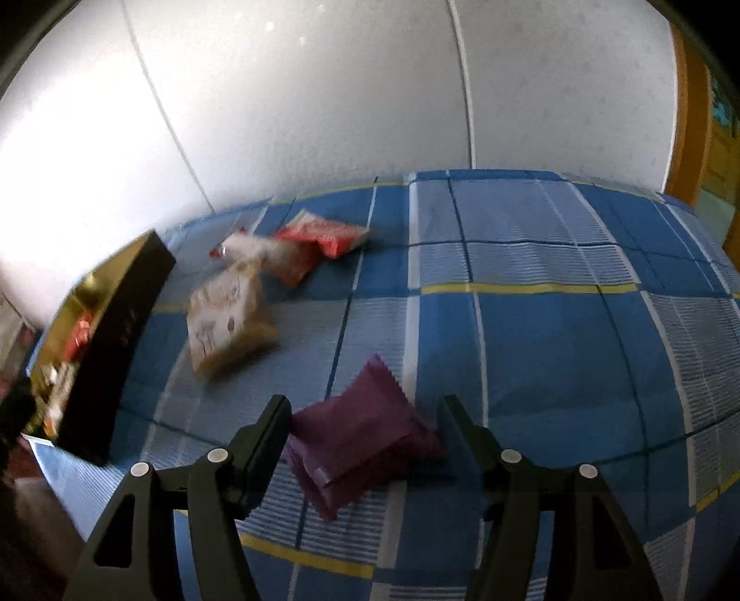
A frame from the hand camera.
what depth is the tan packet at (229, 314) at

165 mm

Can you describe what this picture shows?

A black two-fingered gripper is over a table with a blue plaid cloth, where several wrapped packets lie near an open box holding more wrapped items.

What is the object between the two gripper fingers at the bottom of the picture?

It is a purple packet with zigzag edges.

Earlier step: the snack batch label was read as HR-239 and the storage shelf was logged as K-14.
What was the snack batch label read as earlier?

The snack batch label was read as HR-239.

